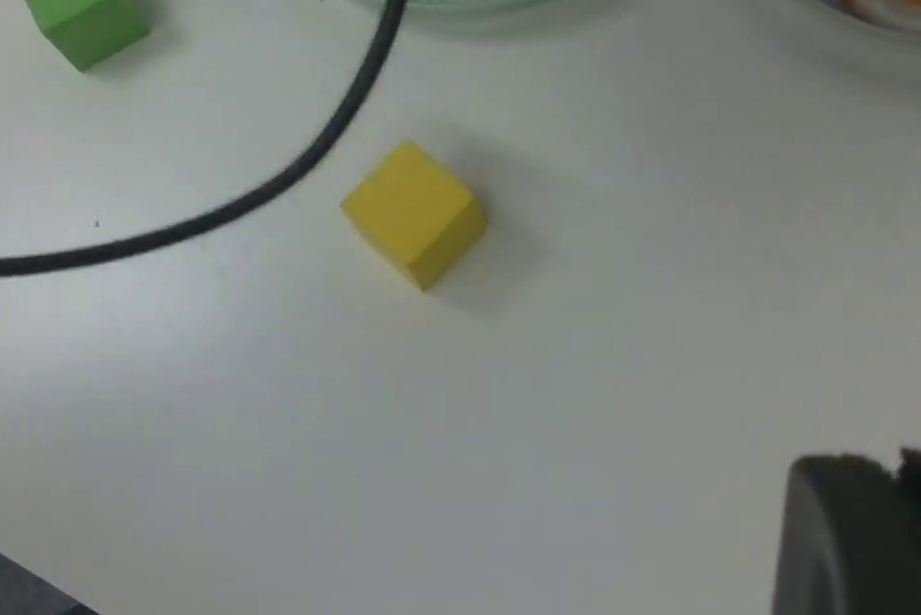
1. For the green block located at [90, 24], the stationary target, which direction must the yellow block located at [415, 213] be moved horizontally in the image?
left
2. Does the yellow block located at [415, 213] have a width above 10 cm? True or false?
false
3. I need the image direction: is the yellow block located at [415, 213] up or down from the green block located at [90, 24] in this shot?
down
